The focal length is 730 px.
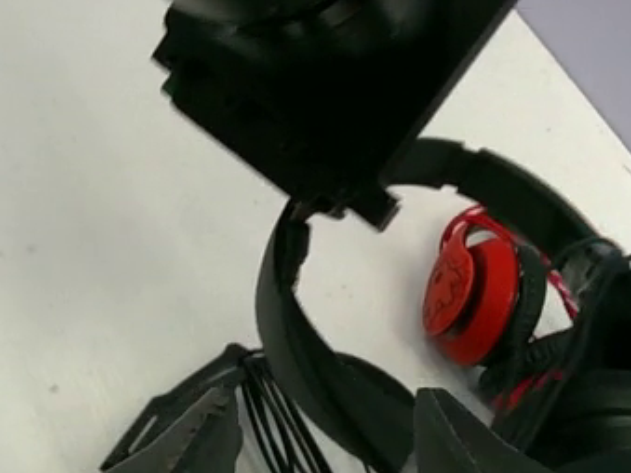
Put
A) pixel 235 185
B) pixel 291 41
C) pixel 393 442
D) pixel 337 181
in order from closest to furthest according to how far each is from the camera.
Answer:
pixel 291 41, pixel 337 181, pixel 393 442, pixel 235 185

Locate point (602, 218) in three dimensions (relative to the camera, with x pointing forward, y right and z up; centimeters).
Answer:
(62.8, 24.8, 1.5)

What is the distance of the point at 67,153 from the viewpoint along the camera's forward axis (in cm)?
49.8

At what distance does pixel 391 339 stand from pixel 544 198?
224 mm

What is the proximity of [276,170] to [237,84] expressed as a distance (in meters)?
0.02

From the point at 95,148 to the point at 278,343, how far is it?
1.082ft

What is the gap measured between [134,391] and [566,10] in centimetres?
53.8

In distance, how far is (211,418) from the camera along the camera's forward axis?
0.12 m

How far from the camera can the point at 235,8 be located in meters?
0.12

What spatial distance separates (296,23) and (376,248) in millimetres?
409

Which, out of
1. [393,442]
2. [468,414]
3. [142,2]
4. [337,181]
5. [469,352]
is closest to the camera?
[468,414]

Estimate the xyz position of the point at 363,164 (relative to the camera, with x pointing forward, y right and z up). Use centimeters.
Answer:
(18.1, 1.2, 1.7)

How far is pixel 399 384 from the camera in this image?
0.45 meters

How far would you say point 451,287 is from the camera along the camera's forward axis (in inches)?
18.13

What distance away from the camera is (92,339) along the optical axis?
435 millimetres

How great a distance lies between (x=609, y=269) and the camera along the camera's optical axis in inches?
10.47

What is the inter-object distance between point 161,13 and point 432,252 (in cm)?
28.4

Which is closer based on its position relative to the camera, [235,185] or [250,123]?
[250,123]

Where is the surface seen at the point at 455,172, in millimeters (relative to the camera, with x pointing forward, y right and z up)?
(305, 58, 26)

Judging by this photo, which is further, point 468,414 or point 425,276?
point 425,276

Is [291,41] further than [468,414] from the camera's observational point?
Yes

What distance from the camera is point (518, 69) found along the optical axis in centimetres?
69.9

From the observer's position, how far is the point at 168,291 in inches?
18.38
